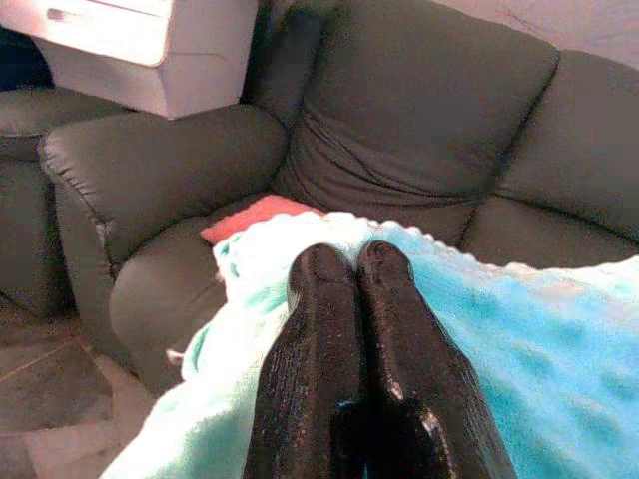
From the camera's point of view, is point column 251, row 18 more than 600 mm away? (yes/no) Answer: yes
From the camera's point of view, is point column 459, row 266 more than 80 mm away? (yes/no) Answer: yes
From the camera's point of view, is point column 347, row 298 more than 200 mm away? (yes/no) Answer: no
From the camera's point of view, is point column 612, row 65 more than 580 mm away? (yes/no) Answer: yes
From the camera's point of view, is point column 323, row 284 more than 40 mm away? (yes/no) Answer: yes
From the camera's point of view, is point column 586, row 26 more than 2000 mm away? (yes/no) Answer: no
